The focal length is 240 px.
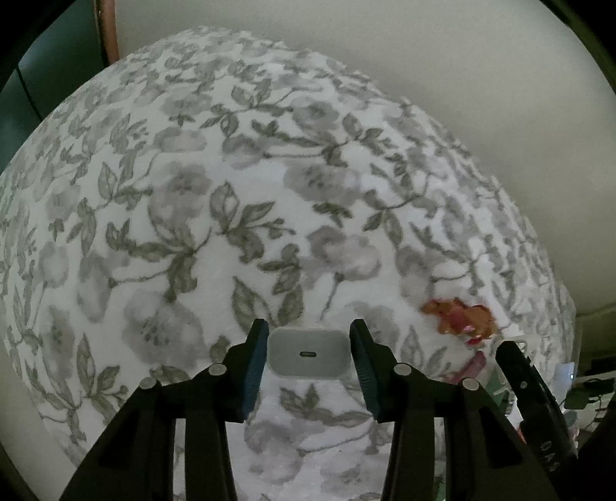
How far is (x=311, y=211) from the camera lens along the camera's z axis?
0.200m

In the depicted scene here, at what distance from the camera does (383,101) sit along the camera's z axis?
0.287 meters

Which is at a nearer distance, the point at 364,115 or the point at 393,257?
the point at 393,257

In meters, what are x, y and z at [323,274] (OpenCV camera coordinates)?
(0.013, 0.008, 0.186)

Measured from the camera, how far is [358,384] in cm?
16.6

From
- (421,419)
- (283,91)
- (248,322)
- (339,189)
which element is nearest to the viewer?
(421,419)

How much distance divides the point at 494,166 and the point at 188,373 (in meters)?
0.533

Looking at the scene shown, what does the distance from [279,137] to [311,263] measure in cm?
14.0

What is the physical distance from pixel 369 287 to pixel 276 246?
0.083 m

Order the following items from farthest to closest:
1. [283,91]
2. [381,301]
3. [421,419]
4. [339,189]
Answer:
[283,91]
[339,189]
[381,301]
[421,419]

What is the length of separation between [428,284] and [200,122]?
0.294 metres

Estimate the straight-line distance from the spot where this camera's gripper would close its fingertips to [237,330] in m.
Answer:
0.060

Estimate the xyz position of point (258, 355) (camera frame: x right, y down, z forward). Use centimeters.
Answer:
(-2.0, 3.8, 9.3)

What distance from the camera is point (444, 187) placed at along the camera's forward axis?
0.251m

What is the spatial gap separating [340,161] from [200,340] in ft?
0.686

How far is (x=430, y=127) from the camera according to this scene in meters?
0.292

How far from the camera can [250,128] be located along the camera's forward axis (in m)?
0.218

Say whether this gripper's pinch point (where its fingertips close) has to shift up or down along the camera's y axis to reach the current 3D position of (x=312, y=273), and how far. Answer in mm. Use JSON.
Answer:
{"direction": "up", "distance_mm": 28}

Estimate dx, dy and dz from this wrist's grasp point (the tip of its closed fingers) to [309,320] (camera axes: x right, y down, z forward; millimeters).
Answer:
(2, 6, 43)

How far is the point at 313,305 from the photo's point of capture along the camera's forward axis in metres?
0.178

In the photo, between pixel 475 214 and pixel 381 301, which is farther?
pixel 475 214

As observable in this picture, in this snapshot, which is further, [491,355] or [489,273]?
[489,273]

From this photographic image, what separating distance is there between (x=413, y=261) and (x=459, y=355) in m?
0.110

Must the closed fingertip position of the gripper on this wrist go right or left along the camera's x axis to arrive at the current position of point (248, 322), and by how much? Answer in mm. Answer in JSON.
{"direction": "left", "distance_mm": 42}

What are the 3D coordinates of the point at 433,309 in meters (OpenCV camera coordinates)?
(0.115, 0.041, 0.191)

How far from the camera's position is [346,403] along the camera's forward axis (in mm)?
160

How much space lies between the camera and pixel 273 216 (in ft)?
0.628
